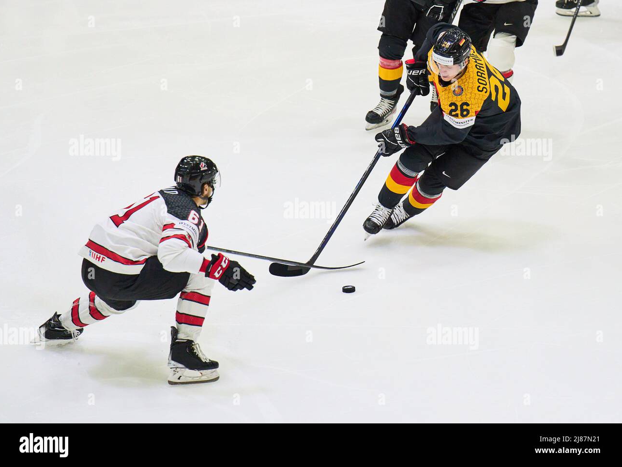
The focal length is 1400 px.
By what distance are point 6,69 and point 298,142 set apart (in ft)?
10.1

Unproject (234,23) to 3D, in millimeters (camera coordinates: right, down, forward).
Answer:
(-668, -1821, 12117)

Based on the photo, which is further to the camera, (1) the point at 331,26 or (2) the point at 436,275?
(1) the point at 331,26

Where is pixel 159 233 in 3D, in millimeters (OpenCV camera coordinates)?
(-490, -1, 4531)

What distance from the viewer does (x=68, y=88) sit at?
9874mm

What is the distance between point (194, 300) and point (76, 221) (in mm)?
2321

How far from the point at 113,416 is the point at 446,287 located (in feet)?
6.19

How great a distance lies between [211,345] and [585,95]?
499 centimetres

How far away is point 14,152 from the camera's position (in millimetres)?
8202

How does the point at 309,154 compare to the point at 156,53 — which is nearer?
the point at 309,154

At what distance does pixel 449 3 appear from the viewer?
25.6 ft

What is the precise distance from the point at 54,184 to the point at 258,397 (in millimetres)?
3280

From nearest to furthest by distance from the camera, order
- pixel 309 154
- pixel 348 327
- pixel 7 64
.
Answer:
pixel 348 327, pixel 309 154, pixel 7 64

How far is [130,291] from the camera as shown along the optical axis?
4550 millimetres

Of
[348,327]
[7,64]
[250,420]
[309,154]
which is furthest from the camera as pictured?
[7,64]

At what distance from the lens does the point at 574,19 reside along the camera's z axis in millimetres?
10510

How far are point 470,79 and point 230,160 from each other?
8.40 ft

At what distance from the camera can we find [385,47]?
8399mm

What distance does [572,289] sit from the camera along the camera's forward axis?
5.72 metres

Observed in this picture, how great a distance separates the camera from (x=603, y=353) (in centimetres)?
493

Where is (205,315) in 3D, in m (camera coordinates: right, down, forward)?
(-0.37, 0.28, 4.83)

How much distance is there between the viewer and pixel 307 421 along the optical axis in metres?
4.36
